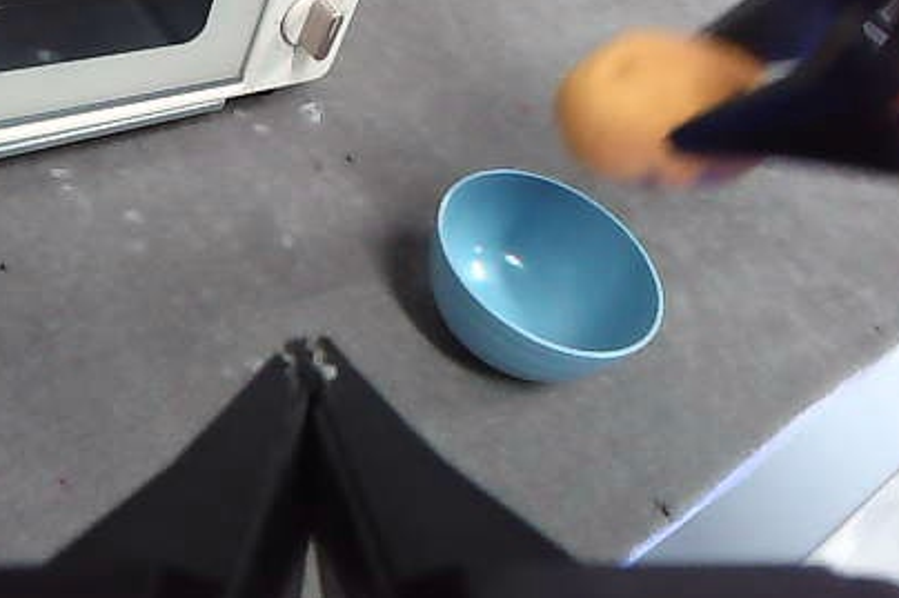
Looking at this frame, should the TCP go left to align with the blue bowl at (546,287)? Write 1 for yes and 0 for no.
0
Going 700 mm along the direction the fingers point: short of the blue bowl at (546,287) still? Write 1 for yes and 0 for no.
0
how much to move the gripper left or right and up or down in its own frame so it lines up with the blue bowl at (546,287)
right: 127 mm / down: 181 mm
